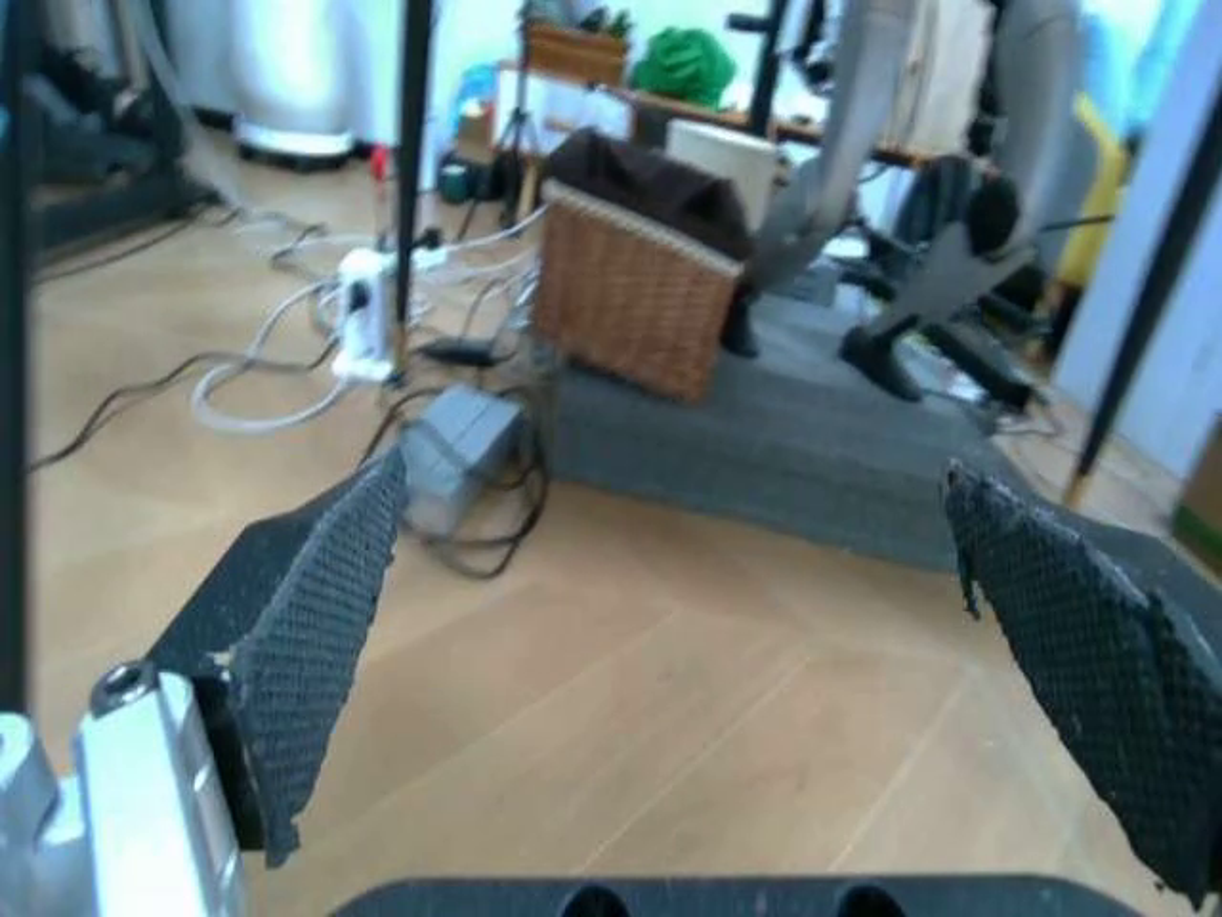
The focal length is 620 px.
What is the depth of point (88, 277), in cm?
121.8
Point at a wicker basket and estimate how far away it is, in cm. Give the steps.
Position in the image: (634, 297)
Opposite edges: (542, 259), (718, 334)
Apparent size = sqrt((718 - 542)^2 + (334 - 259)^2) = 191 px
True size ≈ 27.9 cm
Distance = focal length * true size / apparent size = 620 * 27.9 / 191 = 90.6 cm
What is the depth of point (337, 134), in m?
2.205
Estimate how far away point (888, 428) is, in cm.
104.4
